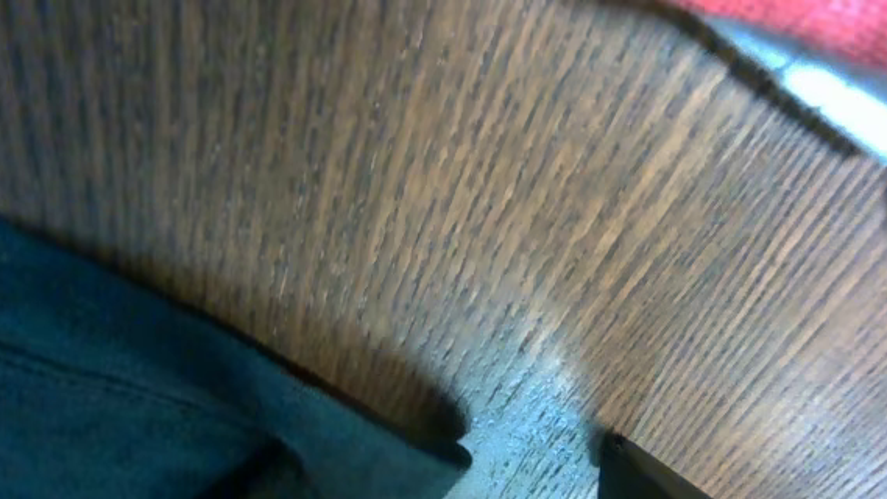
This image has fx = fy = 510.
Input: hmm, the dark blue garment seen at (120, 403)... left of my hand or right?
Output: left
